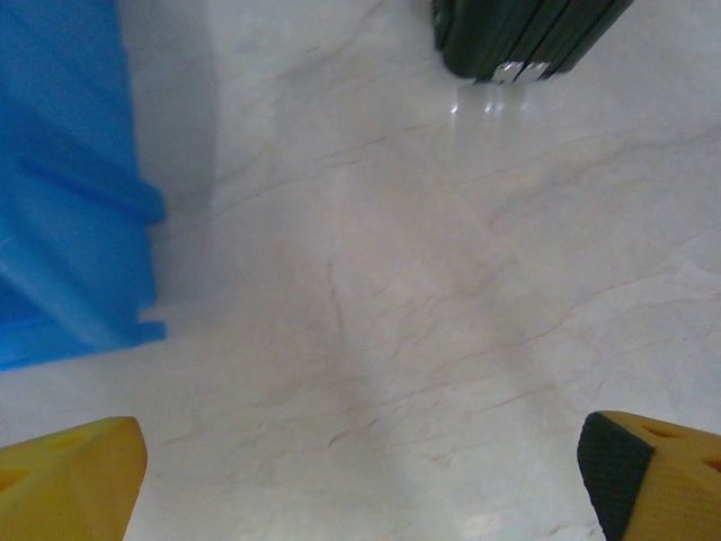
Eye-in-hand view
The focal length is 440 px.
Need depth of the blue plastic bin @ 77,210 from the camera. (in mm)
151
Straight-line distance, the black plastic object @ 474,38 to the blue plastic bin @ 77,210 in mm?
163
